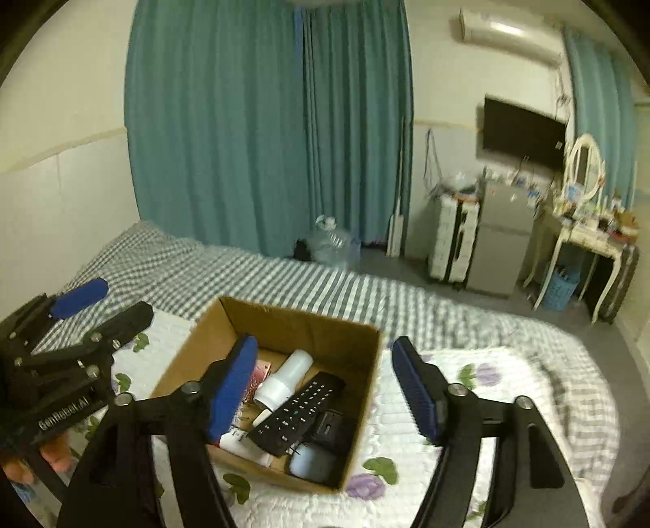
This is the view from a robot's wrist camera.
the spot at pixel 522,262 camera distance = 1.365 meters
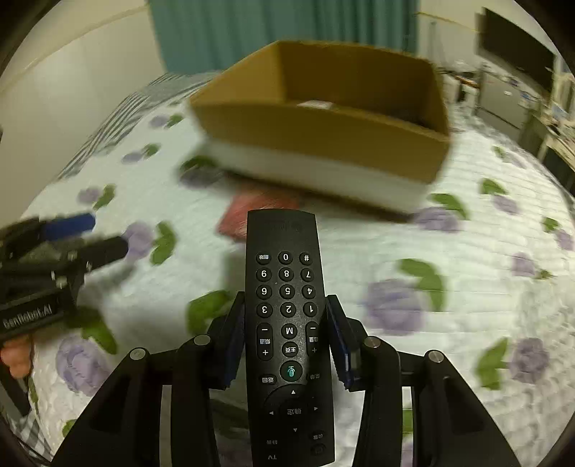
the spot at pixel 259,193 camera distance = 0.220 meters
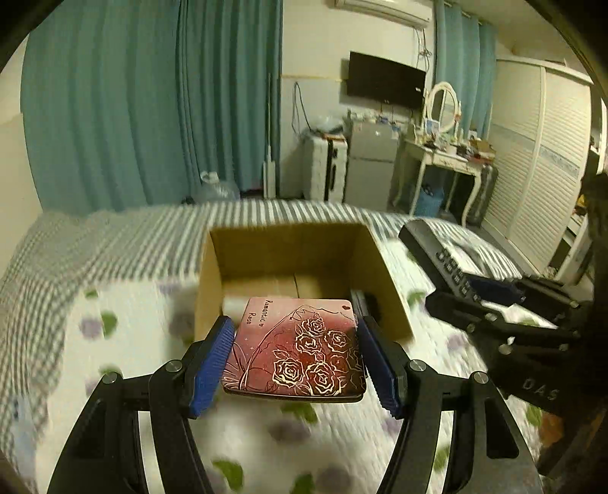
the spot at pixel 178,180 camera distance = 1.846 meters
